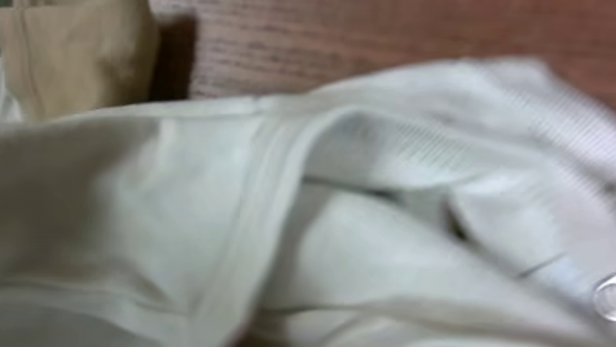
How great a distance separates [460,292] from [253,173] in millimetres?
50

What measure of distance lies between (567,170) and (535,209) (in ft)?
0.03

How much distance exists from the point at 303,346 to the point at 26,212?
7.4 cm

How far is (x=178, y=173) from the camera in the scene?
12.7 centimetres

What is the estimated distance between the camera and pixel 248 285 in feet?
0.38

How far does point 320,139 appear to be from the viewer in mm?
114

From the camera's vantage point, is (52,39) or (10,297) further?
(52,39)

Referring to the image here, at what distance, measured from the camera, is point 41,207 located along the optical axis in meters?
0.12

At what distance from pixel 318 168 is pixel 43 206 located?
0.224 feet

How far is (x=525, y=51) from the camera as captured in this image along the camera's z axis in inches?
5.32

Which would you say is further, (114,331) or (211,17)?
(211,17)

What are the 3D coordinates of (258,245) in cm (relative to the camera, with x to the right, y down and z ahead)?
(-1.1, 1.6, 11.6)

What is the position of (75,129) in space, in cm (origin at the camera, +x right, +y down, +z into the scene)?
(-5.7, -1.1, 12.5)

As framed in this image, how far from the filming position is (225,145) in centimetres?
12.6

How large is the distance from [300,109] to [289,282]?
0.04 m

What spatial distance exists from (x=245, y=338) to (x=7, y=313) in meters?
0.06

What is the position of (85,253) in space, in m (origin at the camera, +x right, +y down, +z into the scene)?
(-0.056, 0.020, 0.127)

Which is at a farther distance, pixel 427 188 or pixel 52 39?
pixel 52 39

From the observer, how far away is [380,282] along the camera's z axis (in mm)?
117

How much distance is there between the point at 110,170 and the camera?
0.13 m

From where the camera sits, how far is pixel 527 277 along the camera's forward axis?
11.7cm
